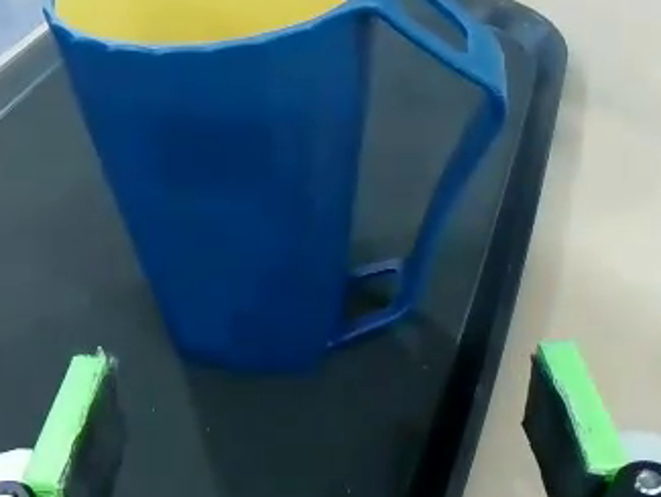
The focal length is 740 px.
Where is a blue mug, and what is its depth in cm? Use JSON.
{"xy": [214, 80], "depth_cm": 14.1}
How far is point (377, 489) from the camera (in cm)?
18.6
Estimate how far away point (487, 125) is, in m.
0.179
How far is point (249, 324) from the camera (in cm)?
19.9
